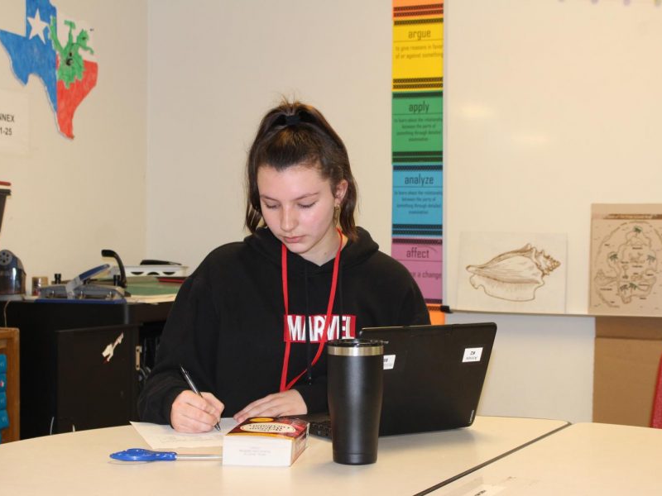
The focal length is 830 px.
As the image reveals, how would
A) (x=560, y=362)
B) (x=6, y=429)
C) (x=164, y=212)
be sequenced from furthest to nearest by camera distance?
(x=164, y=212), (x=560, y=362), (x=6, y=429)

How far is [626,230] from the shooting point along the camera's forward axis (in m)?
3.05

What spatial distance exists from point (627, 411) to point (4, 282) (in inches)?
90.8

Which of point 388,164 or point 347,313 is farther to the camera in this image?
point 388,164

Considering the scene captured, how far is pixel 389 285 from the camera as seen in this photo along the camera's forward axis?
1905 mm

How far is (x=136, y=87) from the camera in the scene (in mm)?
3808

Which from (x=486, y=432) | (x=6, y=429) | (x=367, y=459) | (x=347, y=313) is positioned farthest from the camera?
(x=6, y=429)

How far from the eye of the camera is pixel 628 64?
3062 mm

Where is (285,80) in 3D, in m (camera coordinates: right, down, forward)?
(-0.20, -0.74, 3.66)

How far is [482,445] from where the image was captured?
1.42 m

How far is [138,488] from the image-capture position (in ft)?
3.69

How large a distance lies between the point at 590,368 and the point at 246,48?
2.00m

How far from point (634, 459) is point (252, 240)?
938mm

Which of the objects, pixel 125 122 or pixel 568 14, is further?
pixel 125 122

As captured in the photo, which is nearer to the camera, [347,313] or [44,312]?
[347,313]

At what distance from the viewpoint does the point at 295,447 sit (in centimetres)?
126

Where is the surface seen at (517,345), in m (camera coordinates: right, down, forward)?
(0.73, 0.38, 3.27)

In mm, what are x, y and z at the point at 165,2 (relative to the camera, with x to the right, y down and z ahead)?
(-767, -1138, 3848)

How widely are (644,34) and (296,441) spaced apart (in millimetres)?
2387

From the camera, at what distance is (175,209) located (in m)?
3.85

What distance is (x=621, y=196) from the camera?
3076 mm

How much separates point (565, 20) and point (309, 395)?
6.86ft

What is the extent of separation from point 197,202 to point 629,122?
74.0 inches
